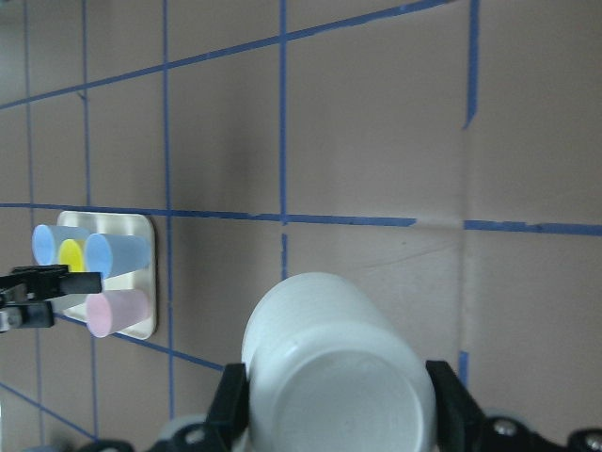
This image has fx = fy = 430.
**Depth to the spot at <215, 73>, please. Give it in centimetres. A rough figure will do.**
65

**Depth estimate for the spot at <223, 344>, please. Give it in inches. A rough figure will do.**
26

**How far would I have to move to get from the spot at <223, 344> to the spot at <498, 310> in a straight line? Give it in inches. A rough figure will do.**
16

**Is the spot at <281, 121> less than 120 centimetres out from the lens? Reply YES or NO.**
YES

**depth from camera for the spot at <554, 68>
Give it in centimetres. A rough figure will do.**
41

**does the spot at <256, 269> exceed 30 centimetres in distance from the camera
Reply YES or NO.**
YES

